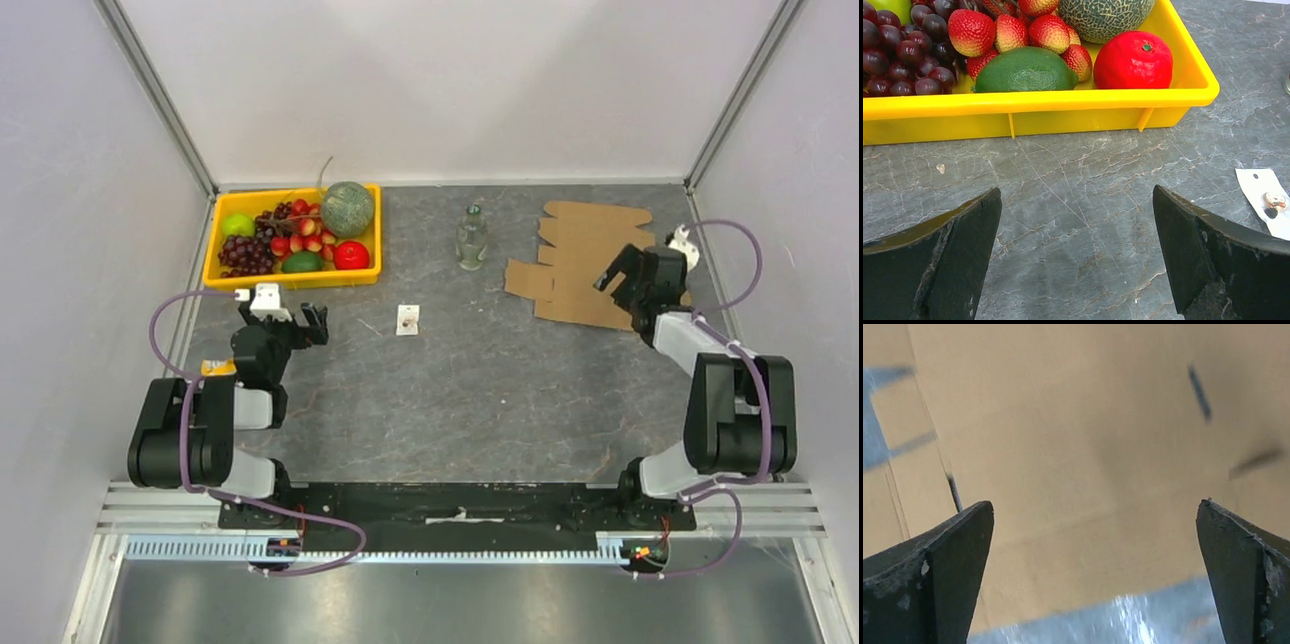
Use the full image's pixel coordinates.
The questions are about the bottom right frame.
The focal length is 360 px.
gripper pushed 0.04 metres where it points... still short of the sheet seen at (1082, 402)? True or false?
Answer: true
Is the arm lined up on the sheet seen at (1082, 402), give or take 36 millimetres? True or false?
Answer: true
